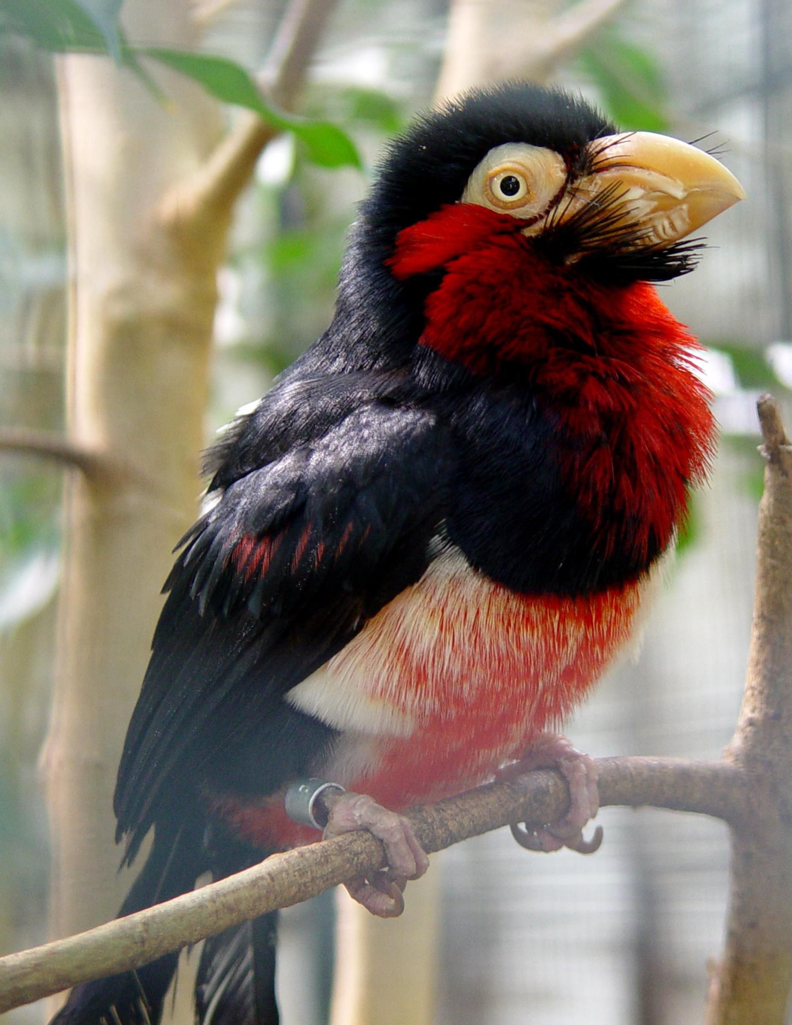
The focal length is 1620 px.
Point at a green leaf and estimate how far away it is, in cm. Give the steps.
Position in the image: (251, 98)
Edges: (147, 46), (360, 163)
Apparent size = √((360 − 147)² + (163 − 46)²) = 243 px
True size ≈ 6.0 cm
Depth = focal length × true size / apparent size = 1620 × 6.0 / 243 = 40.0 cm
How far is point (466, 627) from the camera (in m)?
0.391
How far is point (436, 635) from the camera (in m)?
0.392
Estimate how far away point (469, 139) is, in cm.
42.2
